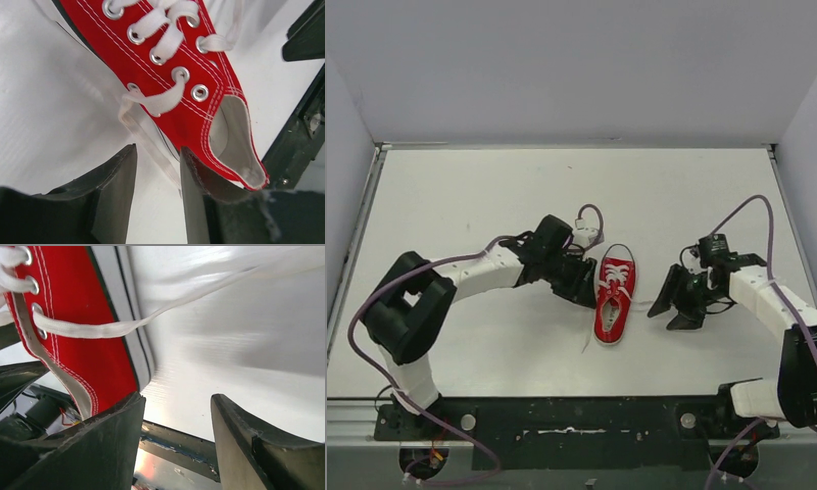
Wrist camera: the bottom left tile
How far is the sneaker near (93, 343) from me, looking through this camera? Report lengths in cm.
Answer: Maybe 15.6 centimetres.
How far away does point (203, 315) sit from the point where this was shot? Report lengths in cm.
Answer: Roughly 14.5 centimetres from the viewpoint.
farther from camera: point (159, 325) or point (60, 290)?
Answer: Probably point (159, 325).
Which is nearer to the camera, would you say: point (313, 309) or point (106, 294)?
Answer: Point (313, 309) sits closer.
What depth does the camera see point (181, 330) at? Report lengths in cm.
Answer: Depth: 16.6 centimetres.
Estimate the distance that separates point (60, 290) and the sneaker near (93, 343). Report lengths in cm.
Answer: Roughly 4.0 centimetres.
Could you estimate how far point (145, 350) is from the camera? Report lengths in cm.
Answer: 19.2 centimetres from the camera.
